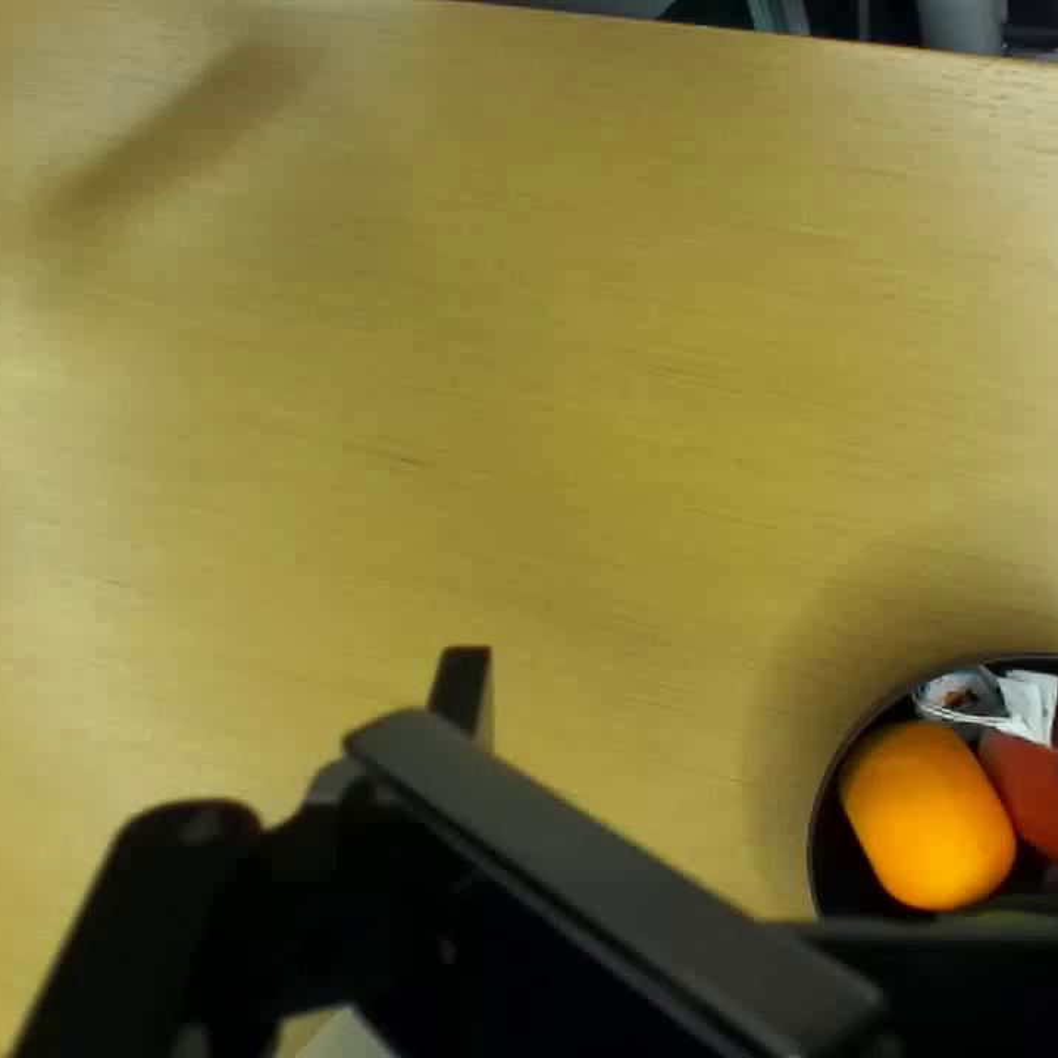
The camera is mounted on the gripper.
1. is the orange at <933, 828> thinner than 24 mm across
nope
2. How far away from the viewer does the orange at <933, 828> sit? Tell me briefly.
Maybe 416 mm.
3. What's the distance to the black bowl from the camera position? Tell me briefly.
Depth: 494 mm.
